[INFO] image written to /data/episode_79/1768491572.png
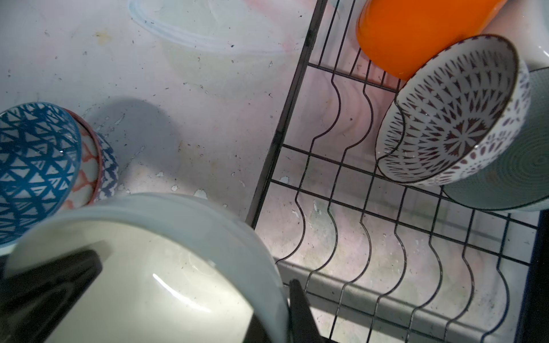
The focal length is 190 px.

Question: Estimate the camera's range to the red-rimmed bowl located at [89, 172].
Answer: About 16.3 cm

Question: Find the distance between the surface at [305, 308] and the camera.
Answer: About 7.4 cm

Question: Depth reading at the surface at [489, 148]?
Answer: About 12.2 cm

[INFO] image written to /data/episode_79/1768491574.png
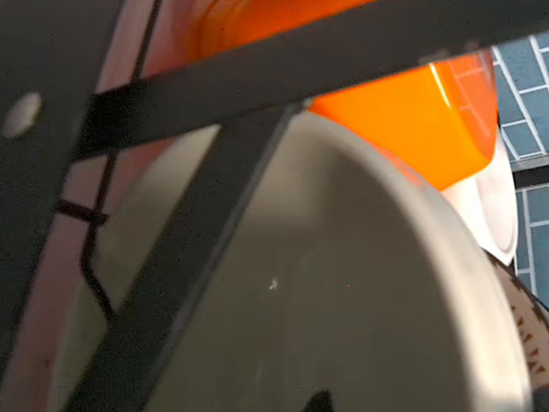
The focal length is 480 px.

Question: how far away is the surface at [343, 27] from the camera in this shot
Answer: About 6.6 cm

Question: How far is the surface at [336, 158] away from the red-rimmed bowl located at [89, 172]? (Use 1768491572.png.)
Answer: About 23.7 cm

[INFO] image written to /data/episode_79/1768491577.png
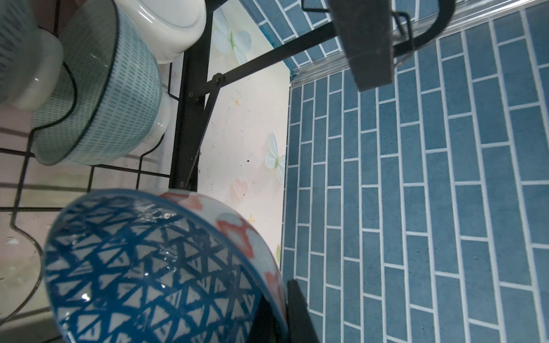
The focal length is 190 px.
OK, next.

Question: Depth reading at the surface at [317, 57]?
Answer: About 53.6 cm

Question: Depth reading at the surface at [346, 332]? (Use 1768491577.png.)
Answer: About 41.1 cm

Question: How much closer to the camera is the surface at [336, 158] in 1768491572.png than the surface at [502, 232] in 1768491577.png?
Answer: 9.2 cm

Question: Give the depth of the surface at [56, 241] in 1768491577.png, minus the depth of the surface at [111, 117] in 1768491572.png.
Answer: -15.8 cm

